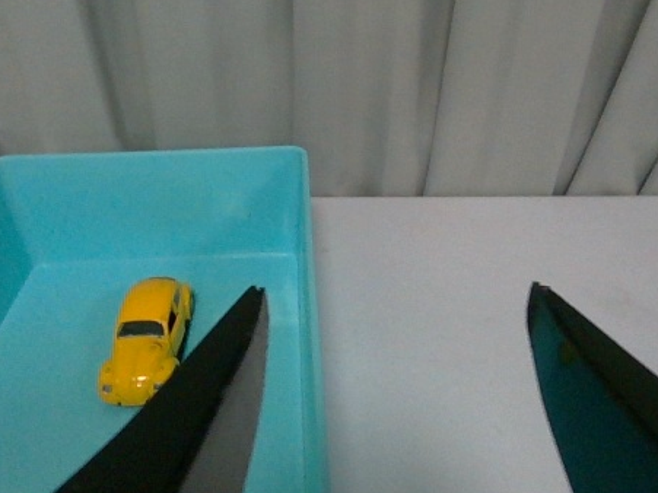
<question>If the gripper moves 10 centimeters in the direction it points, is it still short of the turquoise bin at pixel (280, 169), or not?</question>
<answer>Yes</answer>
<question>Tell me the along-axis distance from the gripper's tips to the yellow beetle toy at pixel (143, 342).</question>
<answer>About 187 millimeters</answer>
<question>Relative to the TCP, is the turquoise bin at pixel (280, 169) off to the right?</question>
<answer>No</answer>
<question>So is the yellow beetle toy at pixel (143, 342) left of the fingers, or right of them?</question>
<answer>Left</answer>
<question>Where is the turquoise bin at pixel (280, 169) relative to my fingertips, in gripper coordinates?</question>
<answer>51 millimeters left, 163 millimeters down, 320 millimeters forward</answer>
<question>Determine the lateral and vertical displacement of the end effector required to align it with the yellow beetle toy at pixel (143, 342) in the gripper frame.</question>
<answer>130 millimeters left, 211 millimeters down</answer>
